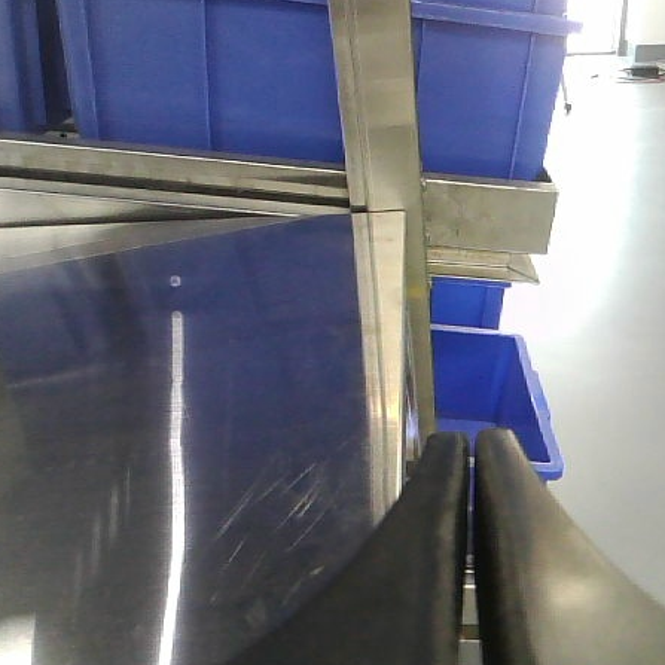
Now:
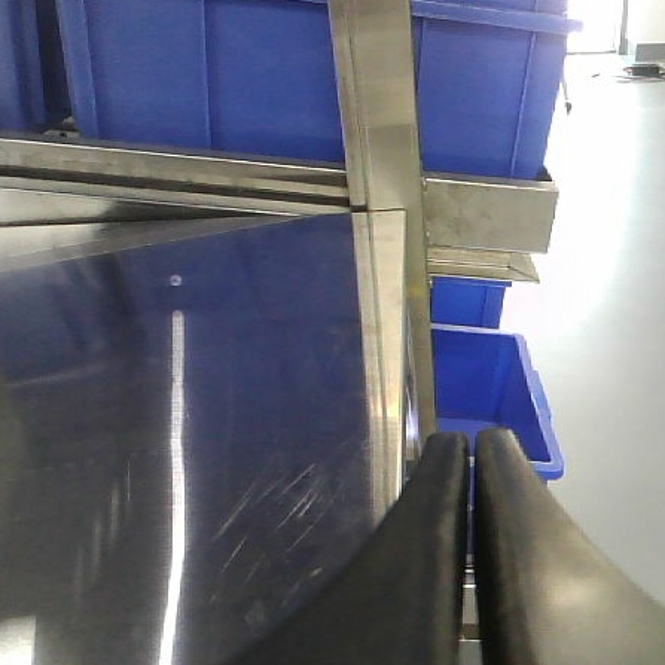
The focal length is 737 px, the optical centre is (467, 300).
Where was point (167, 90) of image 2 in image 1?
[167, 90]
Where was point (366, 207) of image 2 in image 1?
[366, 208]
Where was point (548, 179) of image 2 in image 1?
[547, 180]
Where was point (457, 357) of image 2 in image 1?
[457, 358]
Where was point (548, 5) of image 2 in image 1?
[547, 6]
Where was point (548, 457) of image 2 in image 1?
[547, 458]
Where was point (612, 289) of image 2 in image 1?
[611, 290]
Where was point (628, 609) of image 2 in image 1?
on the gripper
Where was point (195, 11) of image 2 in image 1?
[196, 12]
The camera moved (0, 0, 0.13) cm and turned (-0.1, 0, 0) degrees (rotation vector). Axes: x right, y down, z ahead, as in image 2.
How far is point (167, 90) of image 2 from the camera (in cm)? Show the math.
Match in image 1: (167, 90)
Lens distortion: small
Corrected for the turn = (167, 90) rotated by (0.1, 0, 0) degrees = (167, 89)
Shift in y = 89 - 90 = -1 px, too small to triangulate
Estimated depth ~ 68.6 cm
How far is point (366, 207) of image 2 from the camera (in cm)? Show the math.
Match in image 1: (366, 208)
Lens distortion: small
Corrected for the turn = (366, 208) rotated by (0.1, 0, 0) degrees = (366, 207)
Shift in x = 366 - 366 = 0 px, too small to triangulate
Estimated depth ~ 65.1 cm
